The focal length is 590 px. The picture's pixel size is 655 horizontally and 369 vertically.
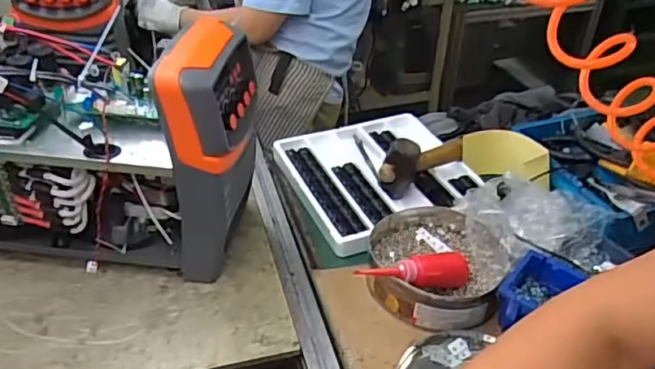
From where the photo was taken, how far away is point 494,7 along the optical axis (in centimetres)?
219.1

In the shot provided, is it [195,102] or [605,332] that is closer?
[605,332]

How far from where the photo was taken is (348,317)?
2.614 feet

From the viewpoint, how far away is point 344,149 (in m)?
1.12

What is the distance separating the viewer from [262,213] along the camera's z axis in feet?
3.35

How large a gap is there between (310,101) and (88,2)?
52.2 cm

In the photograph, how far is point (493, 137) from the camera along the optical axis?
1.06m

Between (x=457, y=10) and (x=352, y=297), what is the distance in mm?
1621

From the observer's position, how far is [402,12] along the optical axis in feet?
6.65

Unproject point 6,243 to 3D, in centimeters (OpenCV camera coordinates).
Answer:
(-48.0, 8.8, 88.3)

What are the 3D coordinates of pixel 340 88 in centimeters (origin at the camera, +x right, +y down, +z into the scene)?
(3.1, -23.2, 143.8)

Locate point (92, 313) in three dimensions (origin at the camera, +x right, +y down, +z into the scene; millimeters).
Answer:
(-328, 180, 824)

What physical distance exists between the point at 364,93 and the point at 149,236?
4.642ft

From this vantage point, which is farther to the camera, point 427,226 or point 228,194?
point 427,226

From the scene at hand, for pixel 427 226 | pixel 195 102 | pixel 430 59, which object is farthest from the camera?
pixel 430 59

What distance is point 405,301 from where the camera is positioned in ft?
2.52

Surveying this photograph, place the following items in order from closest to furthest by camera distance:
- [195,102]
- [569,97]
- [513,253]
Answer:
[195,102] → [513,253] → [569,97]

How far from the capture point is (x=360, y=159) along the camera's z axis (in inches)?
43.33

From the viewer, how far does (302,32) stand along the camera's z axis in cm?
133.0

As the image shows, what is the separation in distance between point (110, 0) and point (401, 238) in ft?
2.59

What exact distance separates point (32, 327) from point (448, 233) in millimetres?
612

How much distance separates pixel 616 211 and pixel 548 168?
12.7 centimetres

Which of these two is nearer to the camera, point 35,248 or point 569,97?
point 35,248
